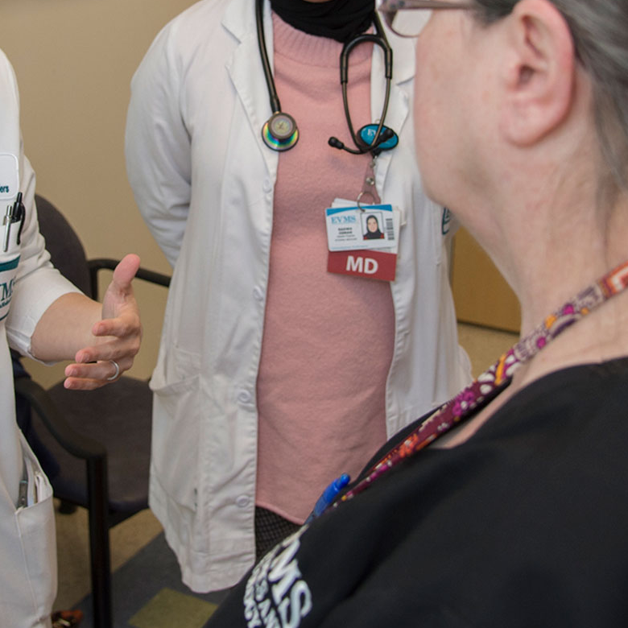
Tell me the distance between the camera and the stethoscope tubing.
(A) 5.2 feet
(B) 10.3 feet
=> (A)
Tell me the distance between the camera and the resident wearing hijab seen at (266,223).
(A) 5.2 feet
(B) 9.1 feet
=> (A)
Tell me the distance between the camera and pixel (603,427).
(A) 2.6 feet
(B) 1.4 feet
=> (A)
Tell me the distance between the camera and pixel (264,18).
(A) 3.9 feet
(B) 1.9 feet
(C) 5.5 feet
(D) 2.7 feet
=> (C)
Tell me the distance between the camera and pixel (258,163).
(A) 5.2 feet
(B) 1.6 feet
(C) 2.9 feet
(D) 0.9 feet
=> (A)
